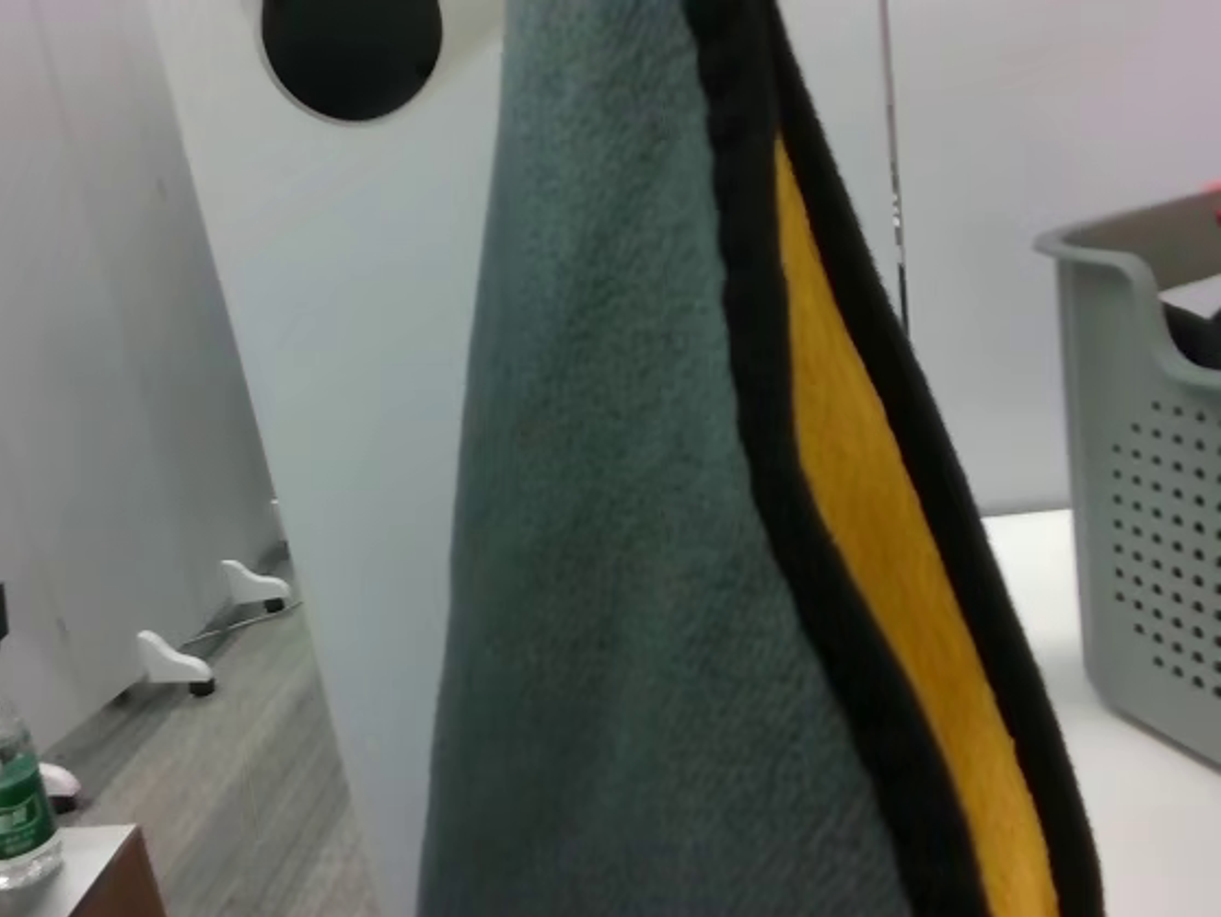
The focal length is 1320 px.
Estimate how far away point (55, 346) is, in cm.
217.9
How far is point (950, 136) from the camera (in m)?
0.70
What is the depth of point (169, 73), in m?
0.73
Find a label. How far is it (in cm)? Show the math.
Location: (12, 804)
Endpoints: (2, 770), (27, 852)
Apparent span = √((27 - 2)² + (852 - 770)²) = 86 px
Actual span ≈ 6.0 cm
Distance = focal length · actual span / apparent span = 1320 · 6.0 / 86 = 92.1 cm
